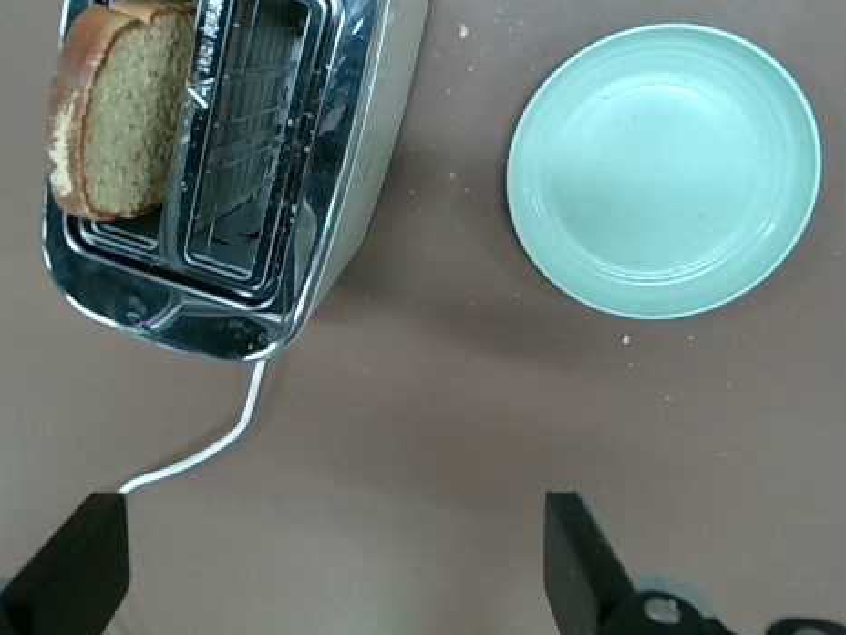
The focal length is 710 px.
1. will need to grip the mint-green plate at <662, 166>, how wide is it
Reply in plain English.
It measures about 7.8 inches.
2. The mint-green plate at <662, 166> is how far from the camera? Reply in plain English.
18.9 inches from the camera.
